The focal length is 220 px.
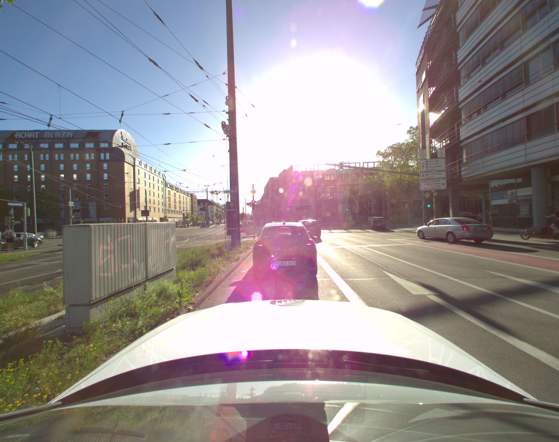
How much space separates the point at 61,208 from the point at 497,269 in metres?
68.6

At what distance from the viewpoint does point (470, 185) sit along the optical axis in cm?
2180

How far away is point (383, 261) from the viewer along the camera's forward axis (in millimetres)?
7580

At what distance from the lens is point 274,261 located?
17.3 ft

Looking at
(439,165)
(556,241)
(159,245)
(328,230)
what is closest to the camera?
(159,245)

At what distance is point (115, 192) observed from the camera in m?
60.5

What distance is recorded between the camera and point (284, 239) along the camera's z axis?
18.1 ft

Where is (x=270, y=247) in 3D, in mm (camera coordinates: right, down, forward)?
(-218, 675, 5572)

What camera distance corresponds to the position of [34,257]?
1268 centimetres

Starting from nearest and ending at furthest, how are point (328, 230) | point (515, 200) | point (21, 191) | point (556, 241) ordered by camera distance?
point (556, 241)
point (515, 200)
point (328, 230)
point (21, 191)

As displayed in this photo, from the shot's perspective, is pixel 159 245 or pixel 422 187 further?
pixel 422 187

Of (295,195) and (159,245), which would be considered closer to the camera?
(159,245)

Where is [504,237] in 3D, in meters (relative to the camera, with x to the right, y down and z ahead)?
(13.92, 0.99, 13.07)

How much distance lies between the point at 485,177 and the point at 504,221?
3806mm

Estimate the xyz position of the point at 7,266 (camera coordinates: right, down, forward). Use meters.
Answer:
(-12.69, 2.08, 10.53)

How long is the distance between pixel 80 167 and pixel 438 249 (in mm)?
80703

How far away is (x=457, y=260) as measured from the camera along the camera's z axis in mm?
7380

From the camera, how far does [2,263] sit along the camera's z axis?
11.1 m

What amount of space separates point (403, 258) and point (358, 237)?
356 inches

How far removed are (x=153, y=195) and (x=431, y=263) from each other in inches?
3511

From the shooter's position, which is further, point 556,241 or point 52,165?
point 52,165

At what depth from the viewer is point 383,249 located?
33.2 feet

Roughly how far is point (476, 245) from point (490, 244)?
101cm
